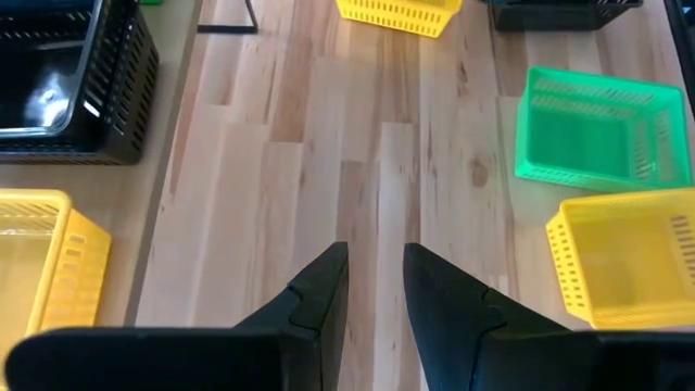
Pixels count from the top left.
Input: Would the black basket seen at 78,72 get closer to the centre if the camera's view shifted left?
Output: yes
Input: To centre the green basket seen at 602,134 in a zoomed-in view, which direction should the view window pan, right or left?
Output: right
